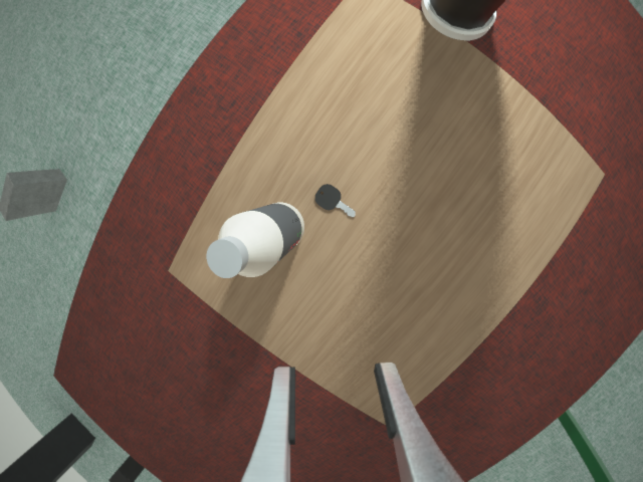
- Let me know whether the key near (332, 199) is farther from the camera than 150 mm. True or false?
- true
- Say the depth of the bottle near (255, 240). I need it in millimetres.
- ~251 mm
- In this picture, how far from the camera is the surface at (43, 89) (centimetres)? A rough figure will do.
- ~134 cm
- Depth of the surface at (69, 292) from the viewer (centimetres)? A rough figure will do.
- ~158 cm
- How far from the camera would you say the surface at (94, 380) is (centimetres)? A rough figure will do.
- ~51 cm
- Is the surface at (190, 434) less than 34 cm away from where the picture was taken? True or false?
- false
